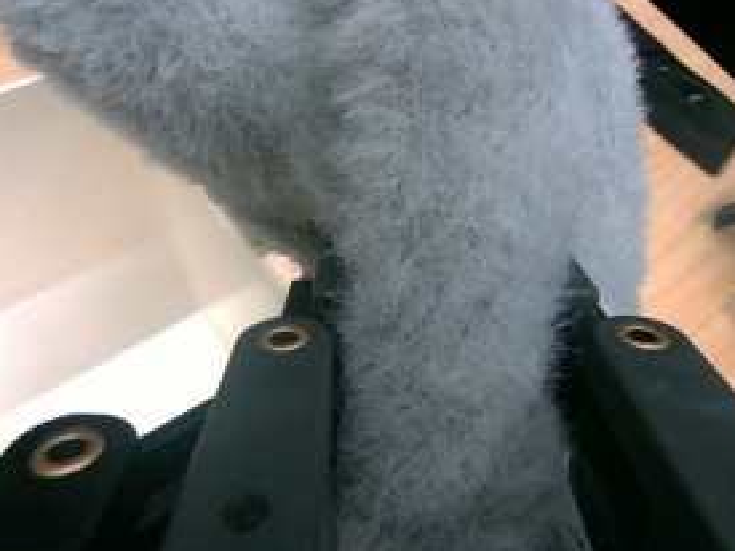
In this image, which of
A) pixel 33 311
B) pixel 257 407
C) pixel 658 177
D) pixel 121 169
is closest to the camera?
pixel 257 407

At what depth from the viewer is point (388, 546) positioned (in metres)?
0.078

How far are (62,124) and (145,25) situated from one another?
18.3 centimetres

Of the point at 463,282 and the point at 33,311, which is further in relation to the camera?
the point at 33,311

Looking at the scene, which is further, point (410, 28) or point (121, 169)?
point (121, 169)

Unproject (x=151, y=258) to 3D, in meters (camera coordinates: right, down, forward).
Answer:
(-0.128, -0.010, 0.348)

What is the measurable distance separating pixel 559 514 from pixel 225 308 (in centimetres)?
26.6

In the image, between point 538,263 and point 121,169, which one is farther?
point 121,169

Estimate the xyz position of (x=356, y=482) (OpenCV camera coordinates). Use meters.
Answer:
(-0.001, 0.028, 0.078)

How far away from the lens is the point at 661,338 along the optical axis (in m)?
0.077

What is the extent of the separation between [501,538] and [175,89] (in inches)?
3.32

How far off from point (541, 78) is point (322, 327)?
0.160 feet

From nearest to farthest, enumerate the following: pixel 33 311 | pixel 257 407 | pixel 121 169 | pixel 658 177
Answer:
pixel 257 407
pixel 121 169
pixel 33 311
pixel 658 177

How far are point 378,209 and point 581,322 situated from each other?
3.4 centimetres

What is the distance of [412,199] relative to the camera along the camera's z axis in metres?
0.081

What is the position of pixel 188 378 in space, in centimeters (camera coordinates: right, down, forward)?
(-9.8, 5.6, 32.5)

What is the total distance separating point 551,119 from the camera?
0.280 ft

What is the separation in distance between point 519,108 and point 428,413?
0.149ft

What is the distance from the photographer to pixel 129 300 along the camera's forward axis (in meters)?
0.336

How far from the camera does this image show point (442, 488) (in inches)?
3.07

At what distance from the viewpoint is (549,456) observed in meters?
0.080

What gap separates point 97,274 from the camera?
337 mm

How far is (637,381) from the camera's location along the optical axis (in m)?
0.067
